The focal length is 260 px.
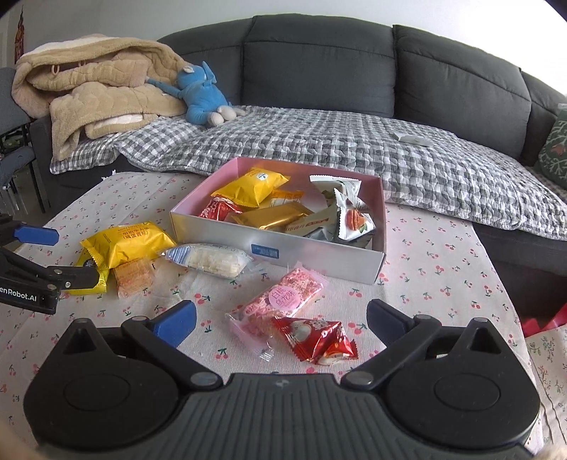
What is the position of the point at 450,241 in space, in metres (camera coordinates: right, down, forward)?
(0.254, 0.001, 0.338)

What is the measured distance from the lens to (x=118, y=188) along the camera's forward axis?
18.59 inches

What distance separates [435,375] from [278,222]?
0.28 meters

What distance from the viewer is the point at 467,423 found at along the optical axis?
0.03 m

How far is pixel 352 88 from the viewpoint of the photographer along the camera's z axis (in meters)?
0.77

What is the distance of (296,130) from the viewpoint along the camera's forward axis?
1.830 ft

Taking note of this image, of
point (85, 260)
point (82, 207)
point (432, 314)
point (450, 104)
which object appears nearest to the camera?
point (432, 314)

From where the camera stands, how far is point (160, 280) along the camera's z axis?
0.901 feet

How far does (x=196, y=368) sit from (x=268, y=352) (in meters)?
0.15

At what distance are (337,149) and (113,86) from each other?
835 millimetres

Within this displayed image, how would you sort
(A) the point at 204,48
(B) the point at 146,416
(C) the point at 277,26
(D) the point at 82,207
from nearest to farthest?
(B) the point at 146,416, (D) the point at 82,207, (C) the point at 277,26, (A) the point at 204,48

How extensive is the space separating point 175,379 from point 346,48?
1030 mm

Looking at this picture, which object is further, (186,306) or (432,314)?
(432,314)

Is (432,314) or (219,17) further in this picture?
(219,17)

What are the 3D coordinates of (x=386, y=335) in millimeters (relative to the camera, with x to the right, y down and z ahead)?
(45, 41, 101)

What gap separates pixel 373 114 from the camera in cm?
79.4

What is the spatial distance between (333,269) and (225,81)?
3.007ft

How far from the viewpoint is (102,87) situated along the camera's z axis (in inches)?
24.93

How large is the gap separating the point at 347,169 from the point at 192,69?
2.297 ft

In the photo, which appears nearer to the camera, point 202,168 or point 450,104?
point 202,168

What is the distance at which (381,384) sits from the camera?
55mm

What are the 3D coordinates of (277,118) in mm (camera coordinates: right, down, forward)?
(-11, -357, 711)

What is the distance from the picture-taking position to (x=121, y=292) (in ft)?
0.80
